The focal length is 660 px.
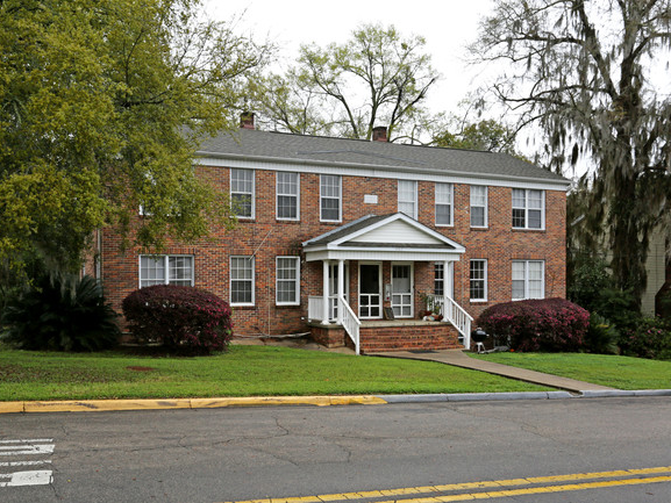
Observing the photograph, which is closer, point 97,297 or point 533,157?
point 97,297

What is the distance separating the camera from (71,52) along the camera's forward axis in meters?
10.9

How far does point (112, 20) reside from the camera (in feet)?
42.7

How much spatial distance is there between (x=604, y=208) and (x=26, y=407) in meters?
24.7

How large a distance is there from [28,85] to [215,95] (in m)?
4.44

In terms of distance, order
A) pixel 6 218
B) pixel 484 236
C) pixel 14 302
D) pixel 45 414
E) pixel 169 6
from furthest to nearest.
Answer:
pixel 484 236
pixel 14 302
pixel 169 6
pixel 6 218
pixel 45 414

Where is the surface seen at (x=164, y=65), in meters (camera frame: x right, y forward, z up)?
(-3.70, 14.22, 4.03)

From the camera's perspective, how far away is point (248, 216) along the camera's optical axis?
2166cm

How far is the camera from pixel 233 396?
11008 millimetres

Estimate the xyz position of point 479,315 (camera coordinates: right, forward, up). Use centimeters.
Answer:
(542, 2473, -241)

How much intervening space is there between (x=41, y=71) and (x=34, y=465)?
24.3 ft

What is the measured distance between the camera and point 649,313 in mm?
32225

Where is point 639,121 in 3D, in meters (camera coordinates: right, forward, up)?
(11.92, 25.87, 5.12)

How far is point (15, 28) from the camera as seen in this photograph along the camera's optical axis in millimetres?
11826

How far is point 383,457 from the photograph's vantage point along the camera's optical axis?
292 inches

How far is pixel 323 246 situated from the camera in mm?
20858

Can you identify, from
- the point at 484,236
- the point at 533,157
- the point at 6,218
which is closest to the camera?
the point at 6,218

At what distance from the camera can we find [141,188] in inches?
542

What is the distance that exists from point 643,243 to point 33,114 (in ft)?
78.8

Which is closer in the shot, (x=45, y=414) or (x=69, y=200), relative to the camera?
(x=45, y=414)

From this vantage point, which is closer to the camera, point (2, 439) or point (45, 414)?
point (2, 439)

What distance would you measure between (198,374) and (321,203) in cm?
1084

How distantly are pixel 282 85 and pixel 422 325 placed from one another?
17.9m
